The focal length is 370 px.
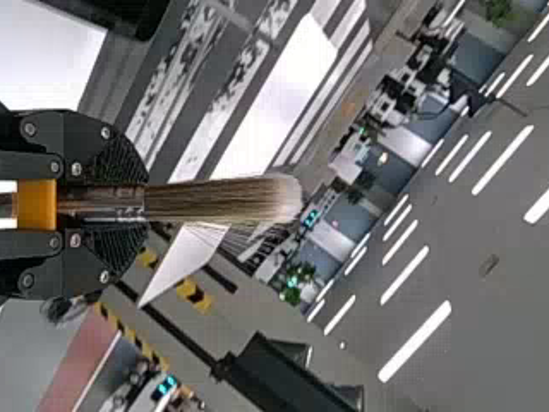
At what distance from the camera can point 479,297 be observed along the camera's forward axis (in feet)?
11.899

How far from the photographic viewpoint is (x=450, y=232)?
230.84 inches

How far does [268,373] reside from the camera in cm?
181.6

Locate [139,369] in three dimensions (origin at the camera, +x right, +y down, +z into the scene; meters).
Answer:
(-2.354, 2.864, 6.419)

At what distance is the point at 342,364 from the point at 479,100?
4832 millimetres

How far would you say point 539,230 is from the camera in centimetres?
346.4

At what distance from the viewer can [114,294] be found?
2868 mm

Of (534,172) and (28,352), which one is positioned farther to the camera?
(534,172)

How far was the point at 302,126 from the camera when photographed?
5.560 metres

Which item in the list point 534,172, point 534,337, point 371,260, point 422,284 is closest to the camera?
point 534,337

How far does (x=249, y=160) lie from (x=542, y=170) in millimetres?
4261

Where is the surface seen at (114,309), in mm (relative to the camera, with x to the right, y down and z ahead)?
(-1257, 814, 2877)

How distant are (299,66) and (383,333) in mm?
4997

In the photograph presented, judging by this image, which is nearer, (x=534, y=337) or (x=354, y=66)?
(x=534, y=337)

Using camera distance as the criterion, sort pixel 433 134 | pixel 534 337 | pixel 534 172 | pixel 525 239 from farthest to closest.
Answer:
pixel 433 134
pixel 534 172
pixel 525 239
pixel 534 337

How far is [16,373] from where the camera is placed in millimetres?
2692

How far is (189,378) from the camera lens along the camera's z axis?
107.98 inches

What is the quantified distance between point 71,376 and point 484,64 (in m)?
13.865

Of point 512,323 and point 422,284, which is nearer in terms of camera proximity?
point 512,323

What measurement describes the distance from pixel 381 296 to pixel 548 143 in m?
3.646

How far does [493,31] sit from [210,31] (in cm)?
1318.3

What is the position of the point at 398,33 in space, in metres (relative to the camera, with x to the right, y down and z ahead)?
(2.032, -2.831, 6.096)

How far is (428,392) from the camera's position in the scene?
330.8cm
